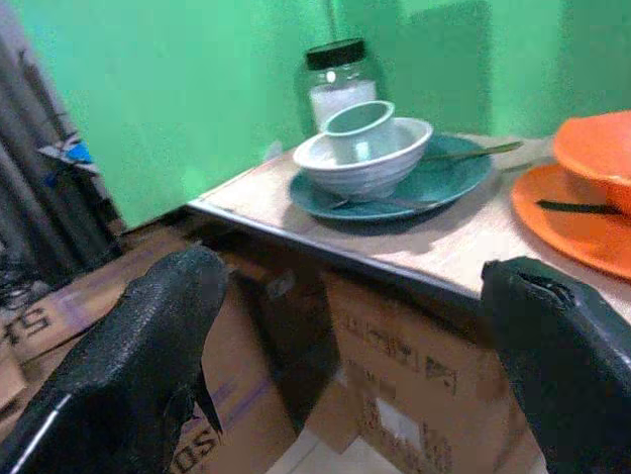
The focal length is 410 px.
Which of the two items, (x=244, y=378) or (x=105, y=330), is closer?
(x=105, y=330)

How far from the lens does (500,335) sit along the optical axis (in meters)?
0.090

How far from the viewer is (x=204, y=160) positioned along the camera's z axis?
592mm

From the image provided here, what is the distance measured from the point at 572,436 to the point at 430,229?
33.8 centimetres

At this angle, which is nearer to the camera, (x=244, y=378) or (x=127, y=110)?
(x=127, y=110)

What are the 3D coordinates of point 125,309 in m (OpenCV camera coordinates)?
(-0.032, 0.012, 0.070)

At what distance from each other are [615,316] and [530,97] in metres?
0.515

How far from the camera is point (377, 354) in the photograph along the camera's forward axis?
68.7 cm

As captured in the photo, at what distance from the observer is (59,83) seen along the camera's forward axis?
0.473 meters

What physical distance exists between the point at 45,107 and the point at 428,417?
1290mm

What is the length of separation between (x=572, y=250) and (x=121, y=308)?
32.4 cm

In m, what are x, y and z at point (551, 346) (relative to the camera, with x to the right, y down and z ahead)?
(0.042, 0.019, 0.072)

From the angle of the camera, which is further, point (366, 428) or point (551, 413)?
point (366, 428)

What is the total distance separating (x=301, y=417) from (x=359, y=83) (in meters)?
0.726

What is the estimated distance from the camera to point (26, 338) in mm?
676

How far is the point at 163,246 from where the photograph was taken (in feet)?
2.669

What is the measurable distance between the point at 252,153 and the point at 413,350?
1.245 ft

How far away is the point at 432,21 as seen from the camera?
1.768ft

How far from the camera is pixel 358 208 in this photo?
441 mm

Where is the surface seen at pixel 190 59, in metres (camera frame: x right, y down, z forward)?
(-0.167, -0.237, 0.548)

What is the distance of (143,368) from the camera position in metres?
0.064

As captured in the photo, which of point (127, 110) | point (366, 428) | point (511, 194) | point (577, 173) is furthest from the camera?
point (366, 428)

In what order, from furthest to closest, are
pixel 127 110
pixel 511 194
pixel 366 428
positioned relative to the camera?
1. pixel 366 428
2. pixel 127 110
3. pixel 511 194
